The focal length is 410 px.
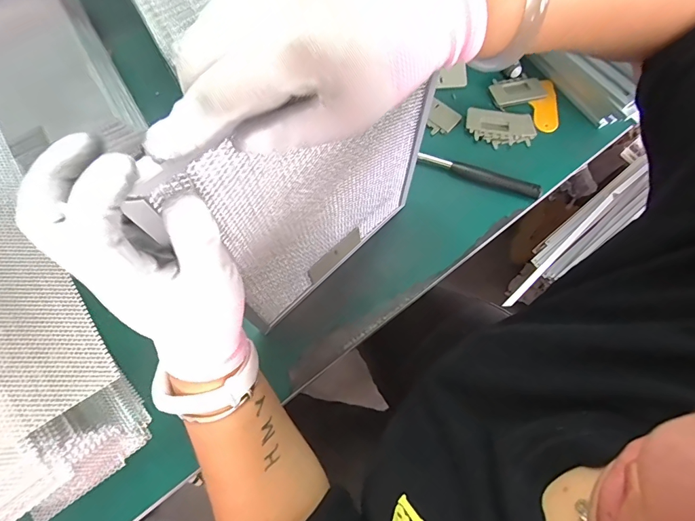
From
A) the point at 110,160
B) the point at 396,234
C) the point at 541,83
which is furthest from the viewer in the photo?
the point at 541,83

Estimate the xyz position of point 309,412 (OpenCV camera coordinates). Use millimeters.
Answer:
(-58, 236, 641)

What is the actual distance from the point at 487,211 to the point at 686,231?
1.163ft

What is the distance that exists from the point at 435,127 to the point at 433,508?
52.7 cm

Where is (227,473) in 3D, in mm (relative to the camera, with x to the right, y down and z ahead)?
(-86, 154, 301)

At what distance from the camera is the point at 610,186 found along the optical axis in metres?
0.77

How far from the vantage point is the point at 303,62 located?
170 mm

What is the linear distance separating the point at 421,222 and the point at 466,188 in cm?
8.6

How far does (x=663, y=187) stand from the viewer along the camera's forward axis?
0.886 feet

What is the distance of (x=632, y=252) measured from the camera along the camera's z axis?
274mm

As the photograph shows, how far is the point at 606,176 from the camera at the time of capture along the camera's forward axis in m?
1.16

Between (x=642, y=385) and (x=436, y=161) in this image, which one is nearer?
(x=642, y=385)

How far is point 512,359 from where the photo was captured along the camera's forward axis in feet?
1.00

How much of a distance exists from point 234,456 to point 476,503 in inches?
6.61

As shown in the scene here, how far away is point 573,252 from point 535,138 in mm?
251

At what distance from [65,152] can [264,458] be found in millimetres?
236

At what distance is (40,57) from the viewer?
1.957ft

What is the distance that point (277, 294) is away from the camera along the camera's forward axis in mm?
460

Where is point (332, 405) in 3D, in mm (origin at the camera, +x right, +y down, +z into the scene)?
(-23, 239, 675)

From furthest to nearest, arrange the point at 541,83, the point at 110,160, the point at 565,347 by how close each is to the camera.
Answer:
1. the point at 541,83
2. the point at 565,347
3. the point at 110,160

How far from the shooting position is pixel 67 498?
0.40 m

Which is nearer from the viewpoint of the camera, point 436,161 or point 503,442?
point 503,442
